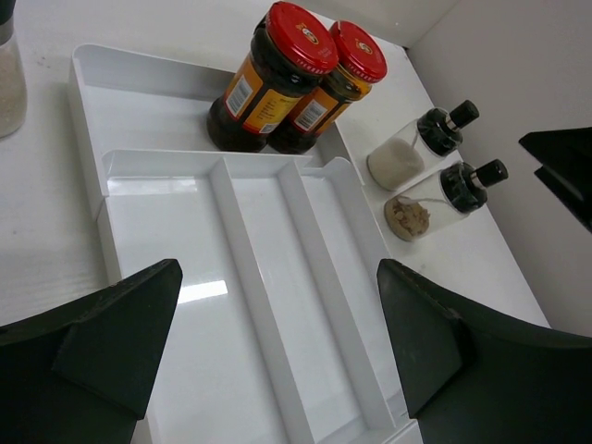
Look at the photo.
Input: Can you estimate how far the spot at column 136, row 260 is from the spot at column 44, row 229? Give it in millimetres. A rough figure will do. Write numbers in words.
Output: Sixty-three millimetres.
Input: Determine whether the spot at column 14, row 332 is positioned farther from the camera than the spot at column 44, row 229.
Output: No.
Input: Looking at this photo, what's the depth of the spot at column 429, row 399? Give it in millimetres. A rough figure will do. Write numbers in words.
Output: Ninety-six millimetres.
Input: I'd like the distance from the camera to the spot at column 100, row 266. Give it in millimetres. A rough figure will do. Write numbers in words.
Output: Two hundred fifty-five millimetres.
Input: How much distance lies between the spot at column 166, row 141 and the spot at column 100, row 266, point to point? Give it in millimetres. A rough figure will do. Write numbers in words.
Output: One hundred thirty-one millimetres.
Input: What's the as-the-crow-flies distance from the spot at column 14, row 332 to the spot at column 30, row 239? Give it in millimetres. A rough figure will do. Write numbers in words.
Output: Two hundred two millimetres.
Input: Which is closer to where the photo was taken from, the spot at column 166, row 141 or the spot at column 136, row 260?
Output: The spot at column 136, row 260.
